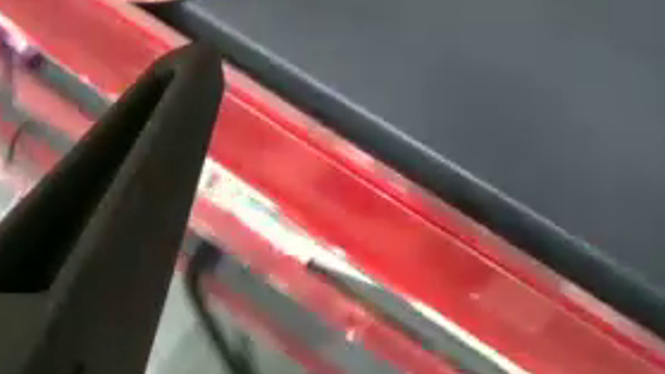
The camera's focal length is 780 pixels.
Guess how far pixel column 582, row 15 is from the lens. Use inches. 8.4
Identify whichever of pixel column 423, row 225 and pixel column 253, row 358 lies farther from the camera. pixel column 253, row 358
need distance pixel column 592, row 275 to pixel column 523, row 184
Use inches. 1.1
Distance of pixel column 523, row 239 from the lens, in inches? 7.7
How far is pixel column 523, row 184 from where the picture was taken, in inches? 7.8
